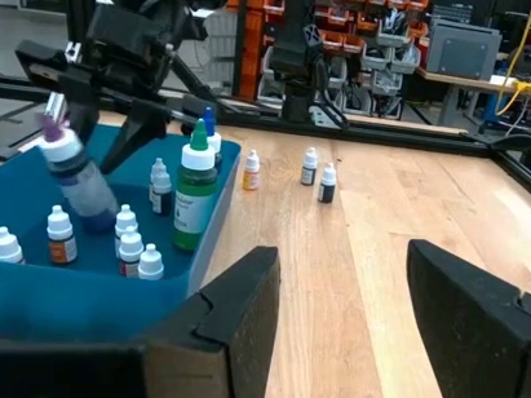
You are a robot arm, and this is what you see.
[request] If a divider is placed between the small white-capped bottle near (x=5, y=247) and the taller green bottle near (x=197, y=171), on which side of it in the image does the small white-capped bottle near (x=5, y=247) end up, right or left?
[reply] Left
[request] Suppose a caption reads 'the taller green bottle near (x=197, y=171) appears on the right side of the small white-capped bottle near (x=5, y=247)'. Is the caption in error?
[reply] No
